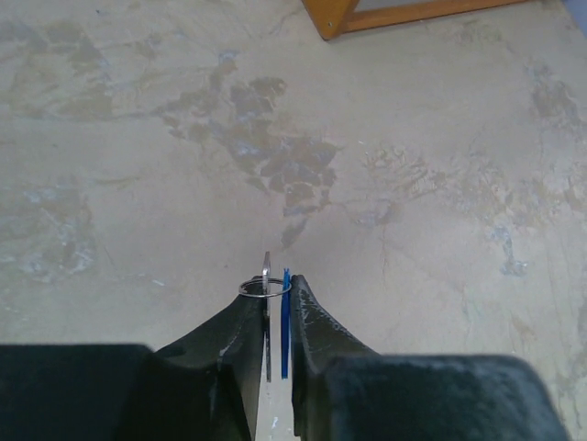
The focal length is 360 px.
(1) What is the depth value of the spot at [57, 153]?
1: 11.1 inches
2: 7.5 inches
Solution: 1
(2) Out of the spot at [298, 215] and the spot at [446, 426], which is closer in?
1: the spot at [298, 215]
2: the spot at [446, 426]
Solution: 2
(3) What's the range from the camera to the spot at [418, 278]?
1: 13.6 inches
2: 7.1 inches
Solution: 1
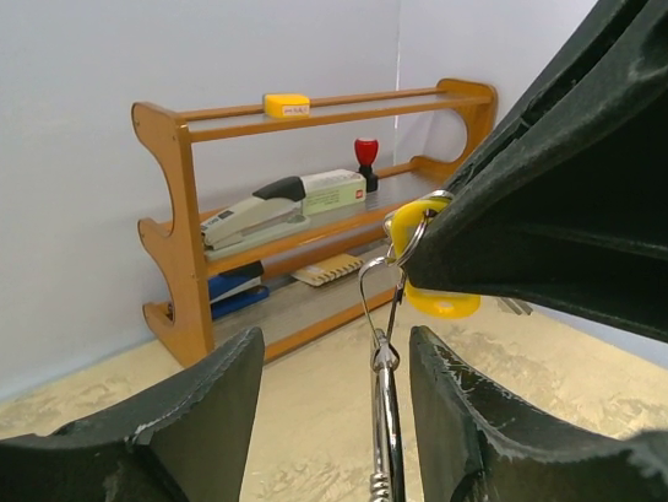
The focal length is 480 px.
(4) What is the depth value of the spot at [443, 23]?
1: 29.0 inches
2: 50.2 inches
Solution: 1
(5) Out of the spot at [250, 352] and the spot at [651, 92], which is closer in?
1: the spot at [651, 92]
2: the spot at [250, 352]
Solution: 1
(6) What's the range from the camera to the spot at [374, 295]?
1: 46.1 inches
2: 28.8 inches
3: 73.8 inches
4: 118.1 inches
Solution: 2
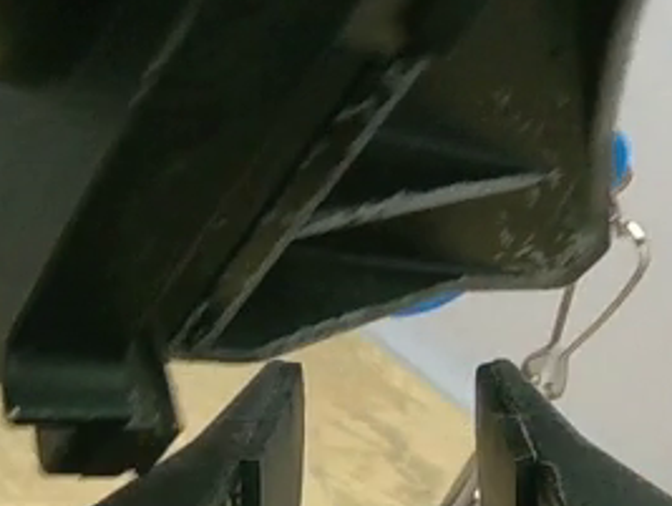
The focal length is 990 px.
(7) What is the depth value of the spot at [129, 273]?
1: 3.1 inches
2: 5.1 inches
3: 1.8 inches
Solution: 1
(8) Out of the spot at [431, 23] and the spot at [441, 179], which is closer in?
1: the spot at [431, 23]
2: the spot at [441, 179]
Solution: 1
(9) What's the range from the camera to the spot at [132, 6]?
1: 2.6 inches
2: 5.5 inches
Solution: 1
